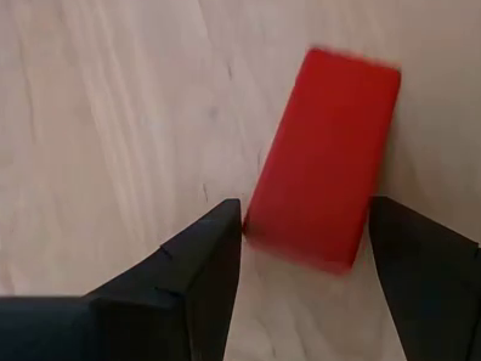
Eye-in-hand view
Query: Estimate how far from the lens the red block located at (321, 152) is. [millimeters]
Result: 103 millimeters.
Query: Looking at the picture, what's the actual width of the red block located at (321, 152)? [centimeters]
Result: 3 centimeters.
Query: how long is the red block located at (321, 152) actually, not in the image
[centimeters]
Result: 6 centimeters.
